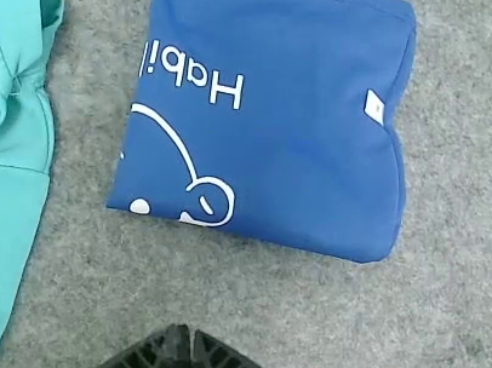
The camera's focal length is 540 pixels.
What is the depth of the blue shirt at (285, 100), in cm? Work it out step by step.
Actual size ≈ 14.3 cm
Edges: (140, 69), (393, 123)
Size in the image = √((393 − 140)² + (123 − 69)²) = 259 px
Depth = focal length × actual size / size in the image = 540 × 14.3 / 259 = 29.8 cm
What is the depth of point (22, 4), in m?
0.245
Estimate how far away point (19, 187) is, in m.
0.272
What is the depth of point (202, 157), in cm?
28.0
